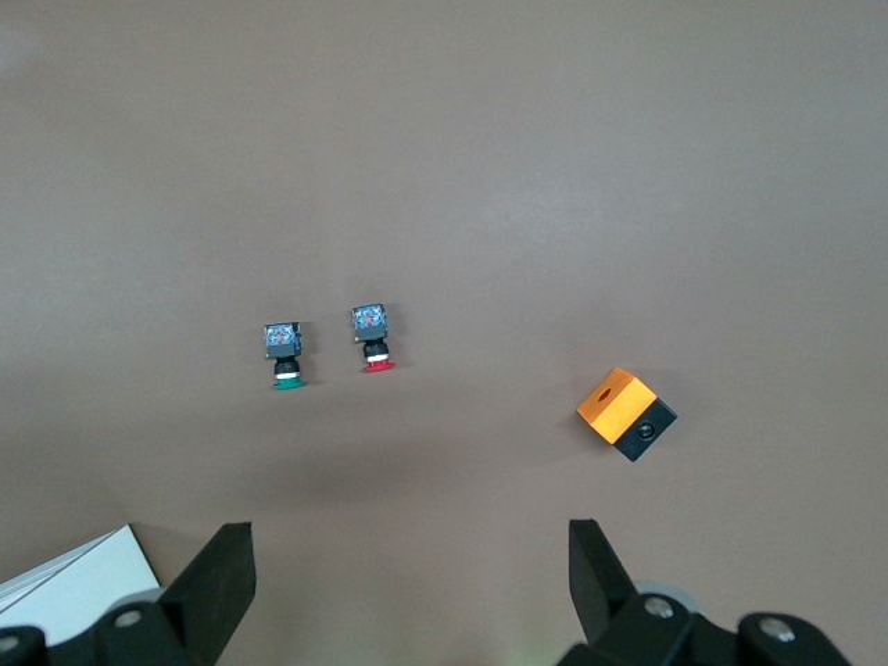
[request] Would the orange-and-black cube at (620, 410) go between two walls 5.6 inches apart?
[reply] Yes.
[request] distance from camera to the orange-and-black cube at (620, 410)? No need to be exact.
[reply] 58 centimeters.
